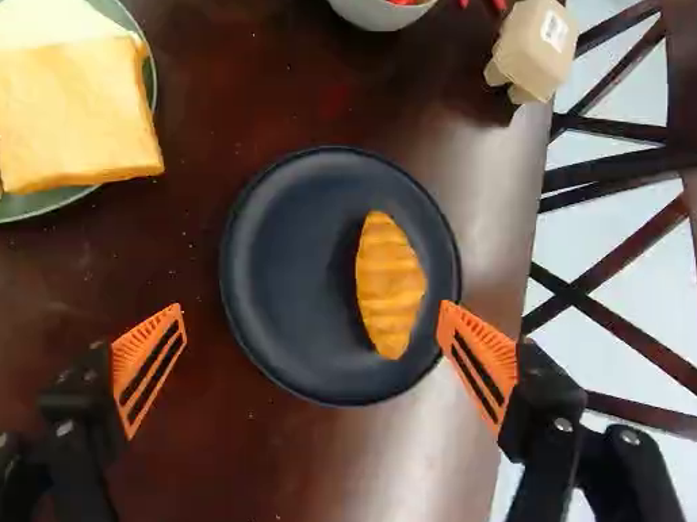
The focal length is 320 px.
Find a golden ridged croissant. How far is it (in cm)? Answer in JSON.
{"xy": [389, 286], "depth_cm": 30.1}
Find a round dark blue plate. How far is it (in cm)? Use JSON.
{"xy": [286, 277], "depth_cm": 31.0}
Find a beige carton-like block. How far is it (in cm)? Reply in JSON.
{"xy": [535, 50], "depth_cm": 39.8}
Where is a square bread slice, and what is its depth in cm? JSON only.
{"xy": [69, 114], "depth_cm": 24.7}
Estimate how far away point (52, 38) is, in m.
0.26
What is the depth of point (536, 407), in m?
0.11
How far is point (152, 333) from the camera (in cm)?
14.9
